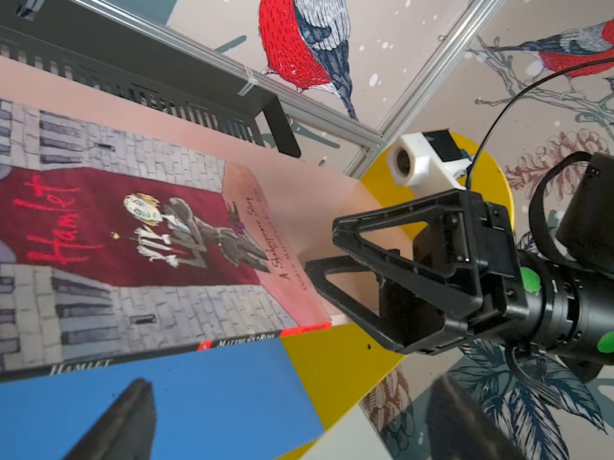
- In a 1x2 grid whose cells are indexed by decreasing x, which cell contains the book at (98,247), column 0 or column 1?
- Column 1.
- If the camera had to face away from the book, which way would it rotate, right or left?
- Right.
